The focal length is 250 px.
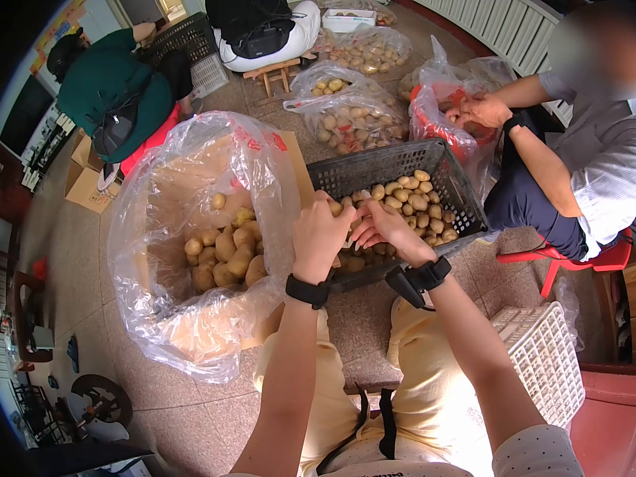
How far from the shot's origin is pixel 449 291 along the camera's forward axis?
0.284 m

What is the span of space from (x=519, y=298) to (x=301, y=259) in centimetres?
96.4

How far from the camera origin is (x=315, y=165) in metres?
0.679

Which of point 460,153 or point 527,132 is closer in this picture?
point 527,132

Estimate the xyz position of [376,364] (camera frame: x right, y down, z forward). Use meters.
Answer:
(0.194, 0.432, 0.741)

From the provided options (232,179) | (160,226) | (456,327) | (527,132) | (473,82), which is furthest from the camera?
(473,82)

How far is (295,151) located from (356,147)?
1.541 feet

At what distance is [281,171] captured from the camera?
19.37 inches

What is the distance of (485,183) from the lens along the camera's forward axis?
0.837m

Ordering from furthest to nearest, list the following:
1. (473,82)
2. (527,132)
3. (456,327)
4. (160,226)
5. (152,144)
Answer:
(152,144) > (473,82) > (160,226) > (527,132) > (456,327)

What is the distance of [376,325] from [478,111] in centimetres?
72.7

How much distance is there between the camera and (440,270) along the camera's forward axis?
0.284 meters

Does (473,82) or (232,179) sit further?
(473,82)

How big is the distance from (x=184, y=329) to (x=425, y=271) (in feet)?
1.443

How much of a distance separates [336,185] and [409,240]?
20.00 inches

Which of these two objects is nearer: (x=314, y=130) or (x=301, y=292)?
(x=301, y=292)

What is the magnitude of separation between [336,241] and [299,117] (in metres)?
0.964

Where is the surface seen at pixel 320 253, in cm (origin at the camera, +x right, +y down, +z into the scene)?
(0.2, 1.8, 29.5)

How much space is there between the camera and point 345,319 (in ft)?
2.648

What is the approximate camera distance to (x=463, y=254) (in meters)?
0.820

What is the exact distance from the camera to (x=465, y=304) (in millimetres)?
273

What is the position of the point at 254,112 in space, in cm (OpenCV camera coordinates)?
(-34.8, -66.5, 114.0)

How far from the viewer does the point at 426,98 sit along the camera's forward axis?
66.4 cm
